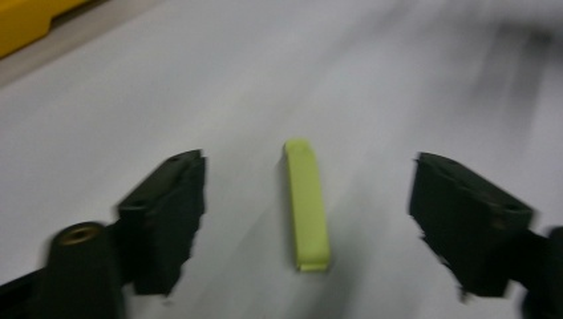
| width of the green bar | 14mm |
